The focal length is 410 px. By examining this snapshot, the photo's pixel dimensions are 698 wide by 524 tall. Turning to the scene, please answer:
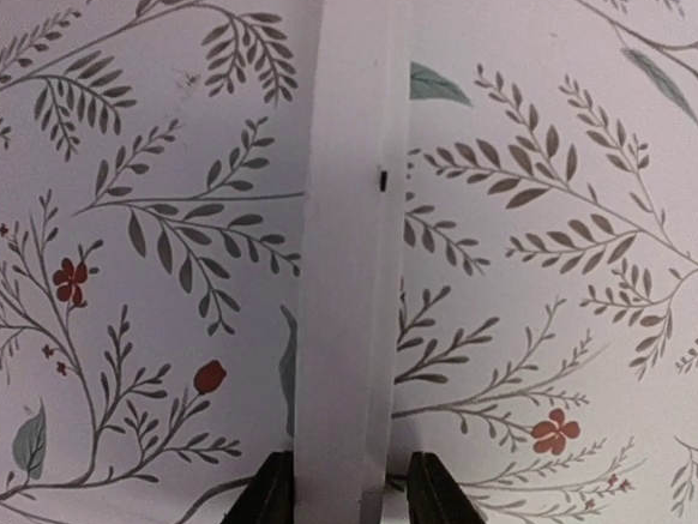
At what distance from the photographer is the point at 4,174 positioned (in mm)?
94

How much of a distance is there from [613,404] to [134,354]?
132 mm

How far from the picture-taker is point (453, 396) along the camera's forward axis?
0.095 metres

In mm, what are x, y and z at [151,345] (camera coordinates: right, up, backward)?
(-50, -21, -95)

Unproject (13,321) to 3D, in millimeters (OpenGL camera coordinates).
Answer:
(-102, -18, -95)

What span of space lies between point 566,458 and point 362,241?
85mm

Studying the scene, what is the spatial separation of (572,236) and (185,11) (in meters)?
0.121

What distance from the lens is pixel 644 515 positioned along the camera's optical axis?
9.5 cm

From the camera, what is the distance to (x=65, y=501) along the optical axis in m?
0.095

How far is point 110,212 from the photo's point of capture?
0.309 feet

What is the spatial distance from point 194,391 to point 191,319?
0.019 metres

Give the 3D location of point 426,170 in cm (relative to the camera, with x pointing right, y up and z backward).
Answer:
(1.8, 2.2, -9.4)

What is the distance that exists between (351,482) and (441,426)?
2.7 centimetres

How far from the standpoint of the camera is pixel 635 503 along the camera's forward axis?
0.095 m

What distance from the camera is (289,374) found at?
0.311ft

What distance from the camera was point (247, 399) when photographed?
0.311 ft

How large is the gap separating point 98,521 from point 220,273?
0.094 meters

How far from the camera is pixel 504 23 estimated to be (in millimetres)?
94
